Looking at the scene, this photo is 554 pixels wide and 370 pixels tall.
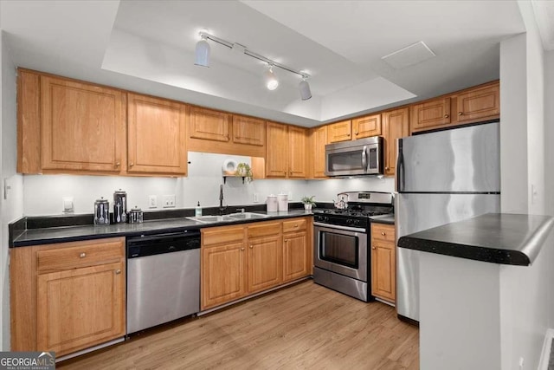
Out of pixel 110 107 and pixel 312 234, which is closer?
pixel 110 107

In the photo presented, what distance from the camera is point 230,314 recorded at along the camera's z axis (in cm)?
272

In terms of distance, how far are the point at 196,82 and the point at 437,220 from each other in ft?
8.63

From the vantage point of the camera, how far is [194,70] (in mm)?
2600

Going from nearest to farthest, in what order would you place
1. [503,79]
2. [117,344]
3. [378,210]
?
[503,79] → [117,344] → [378,210]

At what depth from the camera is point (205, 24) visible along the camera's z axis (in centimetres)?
213

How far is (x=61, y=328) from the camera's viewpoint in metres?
1.93

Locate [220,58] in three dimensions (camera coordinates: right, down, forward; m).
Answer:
(-0.59, -1.31, 2.71)

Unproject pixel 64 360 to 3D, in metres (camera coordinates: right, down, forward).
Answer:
(-1.59, 1.31, 1.97)

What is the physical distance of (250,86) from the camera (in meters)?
3.04

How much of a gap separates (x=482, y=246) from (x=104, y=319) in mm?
2541

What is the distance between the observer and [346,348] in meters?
2.13

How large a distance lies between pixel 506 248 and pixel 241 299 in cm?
276

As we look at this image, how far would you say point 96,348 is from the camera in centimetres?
210

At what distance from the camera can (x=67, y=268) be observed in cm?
195

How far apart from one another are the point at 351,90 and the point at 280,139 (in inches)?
46.0

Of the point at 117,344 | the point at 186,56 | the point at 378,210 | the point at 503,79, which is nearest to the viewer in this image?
the point at 503,79

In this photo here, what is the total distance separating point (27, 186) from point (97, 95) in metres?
0.98

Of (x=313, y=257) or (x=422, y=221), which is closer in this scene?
(x=422, y=221)

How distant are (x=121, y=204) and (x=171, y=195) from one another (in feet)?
1.82

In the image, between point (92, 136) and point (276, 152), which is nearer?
point (92, 136)

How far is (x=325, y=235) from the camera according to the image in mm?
3463

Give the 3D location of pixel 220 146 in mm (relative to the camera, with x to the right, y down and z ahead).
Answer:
(-686, -472, 3176)
